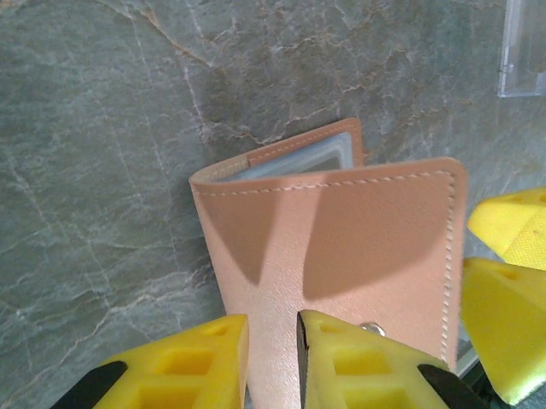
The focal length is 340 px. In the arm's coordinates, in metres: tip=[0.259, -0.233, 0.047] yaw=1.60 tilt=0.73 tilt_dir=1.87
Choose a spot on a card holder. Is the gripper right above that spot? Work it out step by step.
Card holder: pixel (357, 244)
Where the gripper would land: (238, 304)
Error right in the picture ≈ 0.021 m
Error up in the picture ≈ 0.022 m
Picture right, in the arm's axes = (cos(yaw), sin(yaw)) = (cos(1.60), sin(1.60)) = (-0.029, 1.000)
Picture up, in the arm's axes = (-sin(yaw), cos(yaw)) = (-1.000, -0.029)
Move = error right · picture right + error up · picture up = 0.021 · (-0.029, 1.000) + 0.022 · (-1.000, -0.029) = (-0.023, 0.020) m
New position = tip + move = (0.259, -0.233) + (-0.023, 0.020) = (0.236, -0.213) m
Length of the move = √((-0.023)² + 0.020²) = 0.030 m
Lined up (within 0.02 m)? 0.030 ≥ 0.02, so no
